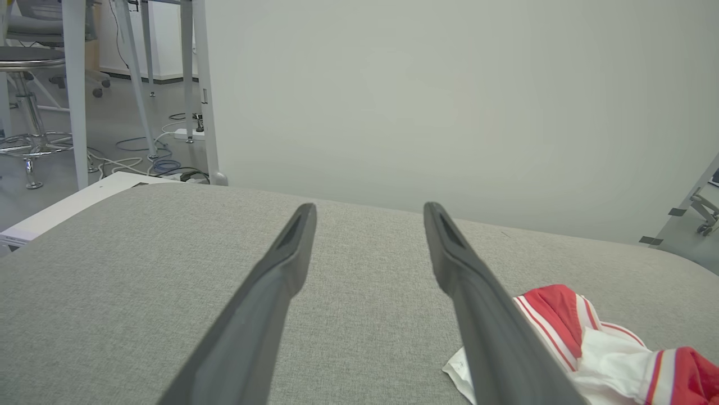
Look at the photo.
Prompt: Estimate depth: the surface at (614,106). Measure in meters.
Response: 0.553 meters

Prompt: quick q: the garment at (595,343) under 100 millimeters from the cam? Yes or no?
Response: no

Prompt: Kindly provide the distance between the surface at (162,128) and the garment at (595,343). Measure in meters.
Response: 2.025 meters

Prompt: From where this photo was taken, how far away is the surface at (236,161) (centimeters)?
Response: 71.2 centimeters

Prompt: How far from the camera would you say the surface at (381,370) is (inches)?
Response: 8.7 inches

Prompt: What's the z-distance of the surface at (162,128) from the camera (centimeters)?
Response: 161.6 centimeters

